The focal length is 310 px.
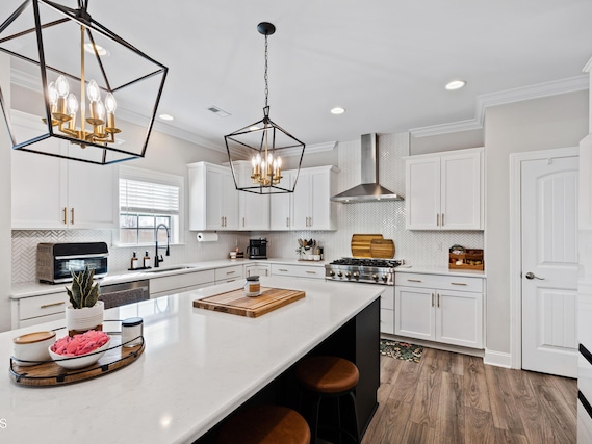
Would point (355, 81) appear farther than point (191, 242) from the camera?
No

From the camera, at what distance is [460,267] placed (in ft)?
12.2

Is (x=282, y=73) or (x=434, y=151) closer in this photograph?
(x=282, y=73)

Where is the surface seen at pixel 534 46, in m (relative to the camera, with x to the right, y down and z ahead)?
(1.80, -1.33, 2.32)

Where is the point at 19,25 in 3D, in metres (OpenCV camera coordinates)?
(-1.87, -1.33, 2.19)

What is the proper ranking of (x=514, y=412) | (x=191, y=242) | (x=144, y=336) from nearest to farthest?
(x=144, y=336) < (x=514, y=412) < (x=191, y=242)

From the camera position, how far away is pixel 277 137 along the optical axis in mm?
4797

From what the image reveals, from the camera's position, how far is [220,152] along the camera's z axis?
516cm

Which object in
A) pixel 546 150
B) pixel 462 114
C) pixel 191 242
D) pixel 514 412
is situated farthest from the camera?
pixel 191 242

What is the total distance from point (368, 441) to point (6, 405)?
1.97 meters

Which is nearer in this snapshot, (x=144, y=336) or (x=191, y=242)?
(x=144, y=336)

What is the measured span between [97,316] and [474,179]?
3720 millimetres

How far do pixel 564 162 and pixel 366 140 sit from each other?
2310mm

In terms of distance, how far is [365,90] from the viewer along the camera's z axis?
10.3ft

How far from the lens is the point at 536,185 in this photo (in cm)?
297

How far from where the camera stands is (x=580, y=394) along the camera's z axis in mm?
1577

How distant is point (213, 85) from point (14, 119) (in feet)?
5.27

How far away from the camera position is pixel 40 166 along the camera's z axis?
2.81 meters

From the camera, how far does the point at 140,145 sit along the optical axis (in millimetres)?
4001

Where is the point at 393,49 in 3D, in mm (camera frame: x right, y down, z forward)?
(758, -1332, 2402)

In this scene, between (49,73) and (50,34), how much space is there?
783 millimetres

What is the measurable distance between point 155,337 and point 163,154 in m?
3.33

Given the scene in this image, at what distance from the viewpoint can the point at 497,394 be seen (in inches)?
102
